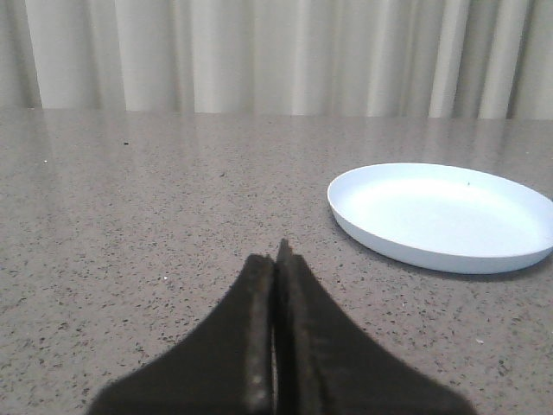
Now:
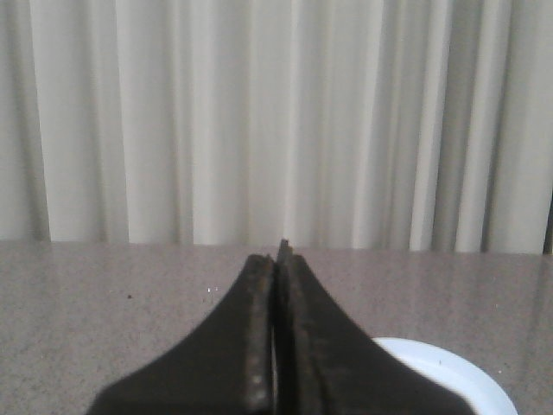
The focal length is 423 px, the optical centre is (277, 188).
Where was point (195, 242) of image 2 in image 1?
[197, 110]
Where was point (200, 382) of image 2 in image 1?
on the gripper
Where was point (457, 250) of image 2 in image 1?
[481, 116]
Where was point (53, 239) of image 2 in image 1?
[44, 107]
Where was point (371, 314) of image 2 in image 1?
[389, 158]
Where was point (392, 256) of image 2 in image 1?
[411, 121]
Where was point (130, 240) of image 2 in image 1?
[128, 108]
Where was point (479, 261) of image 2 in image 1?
[505, 123]
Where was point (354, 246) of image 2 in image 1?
[369, 112]
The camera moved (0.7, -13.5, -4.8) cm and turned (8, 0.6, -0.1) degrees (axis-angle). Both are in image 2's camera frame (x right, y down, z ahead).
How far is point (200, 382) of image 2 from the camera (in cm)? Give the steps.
Match in image 1: it moves with the camera, so can't triangulate
Estimated depth ≈ 6.0 cm
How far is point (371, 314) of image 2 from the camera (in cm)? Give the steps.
Match in image 1: (389, 158)
Lens distortion: small
Corrected for the turn = (389, 158) rotated by (-8, -0.6, 0.1) degrees = (384, 217)
Shift in y = 217 - 314 = -97 px
Pixels from centre = 217 - 188 = 29 px
Depth = (focal length × move down - pixels from centre × move ahead) / shift = (423 × (-13.5) - 29 × (-4.8)) / (-97) = (-5710.5 - (-139.2)) / (-97) = -5571.3 / (-97) = 57.4 cm
